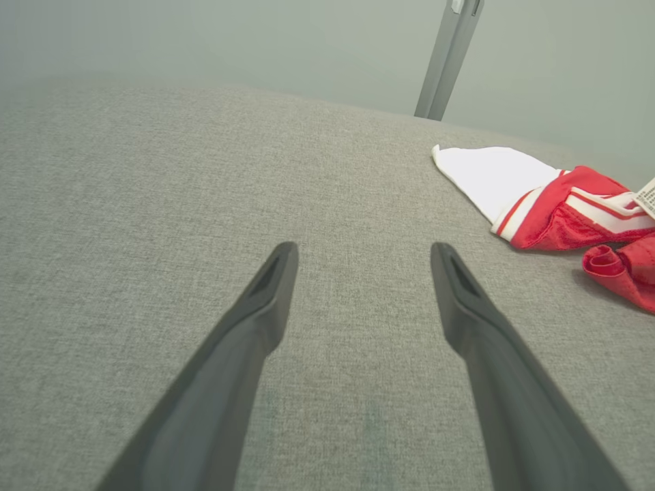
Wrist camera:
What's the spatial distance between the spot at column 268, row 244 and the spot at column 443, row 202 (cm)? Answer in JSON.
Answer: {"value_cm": 14.5}
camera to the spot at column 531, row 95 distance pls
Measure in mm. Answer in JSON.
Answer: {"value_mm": 689}
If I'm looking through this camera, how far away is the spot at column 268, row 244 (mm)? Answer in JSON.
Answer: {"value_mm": 209}
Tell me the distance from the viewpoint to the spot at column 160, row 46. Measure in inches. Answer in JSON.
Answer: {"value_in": 26.3}
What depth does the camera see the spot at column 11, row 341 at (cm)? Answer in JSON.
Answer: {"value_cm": 15.4}
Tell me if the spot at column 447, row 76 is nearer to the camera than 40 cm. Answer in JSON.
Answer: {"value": false}
